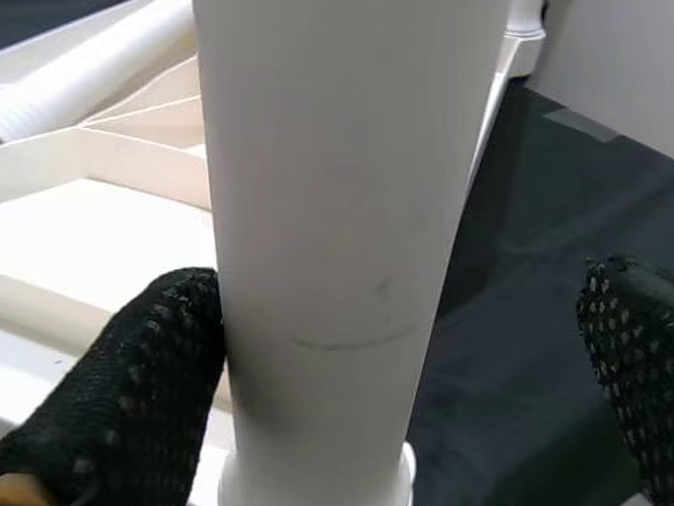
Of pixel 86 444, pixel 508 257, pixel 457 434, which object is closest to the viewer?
pixel 86 444

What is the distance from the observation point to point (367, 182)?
0.211 ft

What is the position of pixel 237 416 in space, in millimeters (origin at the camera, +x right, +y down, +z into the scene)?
(-18, 29, 98)

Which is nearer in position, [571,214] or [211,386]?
[211,386]

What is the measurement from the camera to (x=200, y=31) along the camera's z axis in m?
0.066

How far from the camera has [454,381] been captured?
226 millimetres

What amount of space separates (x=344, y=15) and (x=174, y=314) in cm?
4.7

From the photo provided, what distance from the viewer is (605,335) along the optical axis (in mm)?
88

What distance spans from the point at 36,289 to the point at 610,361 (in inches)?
7.37

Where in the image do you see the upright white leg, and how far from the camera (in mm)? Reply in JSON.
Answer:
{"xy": [326, 182], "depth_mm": 64}

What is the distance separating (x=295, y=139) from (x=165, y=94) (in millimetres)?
303

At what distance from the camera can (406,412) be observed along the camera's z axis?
9.7 centimetres

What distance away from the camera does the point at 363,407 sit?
0.087 meters

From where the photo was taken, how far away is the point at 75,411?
6.0cm

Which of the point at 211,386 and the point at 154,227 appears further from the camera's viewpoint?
the point at 154,227

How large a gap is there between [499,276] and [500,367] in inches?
2.41

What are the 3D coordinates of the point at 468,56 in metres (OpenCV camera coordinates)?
(0.015, -0.022, 0.061)

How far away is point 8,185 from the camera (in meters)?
0.266
